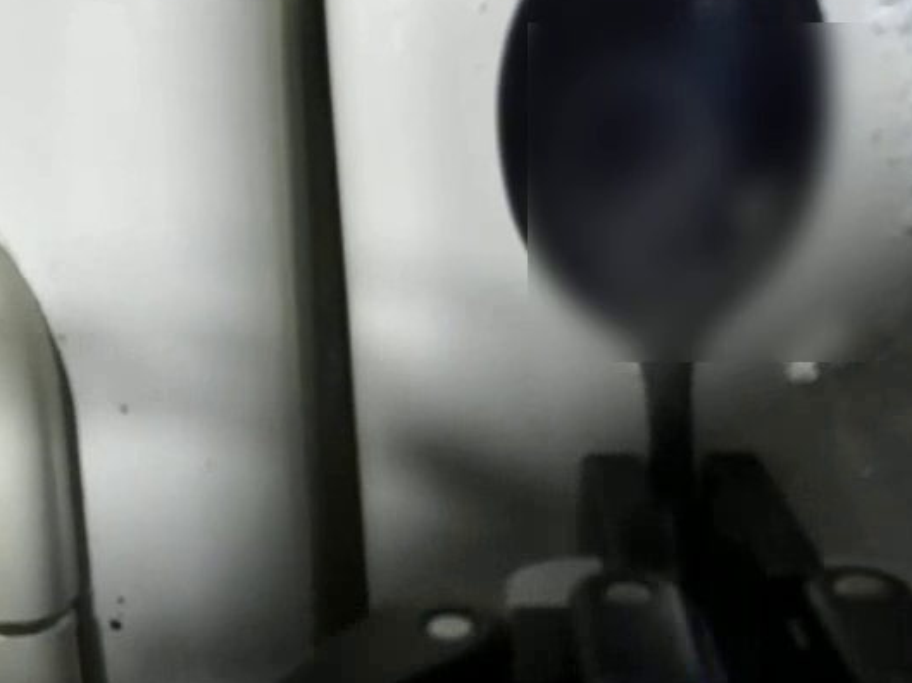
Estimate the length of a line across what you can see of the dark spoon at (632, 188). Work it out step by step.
Real span ≈ 3.7 cm
Endpoints: (500, 145), (786, 240)
Apparent span = √((786 - 500)² + (240 - 145)²) = 301 px
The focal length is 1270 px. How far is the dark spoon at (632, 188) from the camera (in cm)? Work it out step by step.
Distance from the camera = focal length · real span / apparent span = 1270 · 3.7 / 301 = 15.6 cm
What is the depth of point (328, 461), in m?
0.166
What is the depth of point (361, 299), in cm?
16.1
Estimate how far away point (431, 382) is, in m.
0.163
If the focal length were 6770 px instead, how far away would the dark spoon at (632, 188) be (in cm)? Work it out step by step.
Distance from the camera = focal length · real span / apparent span = 6770 · 3.7 / 301 = 83.2 cm
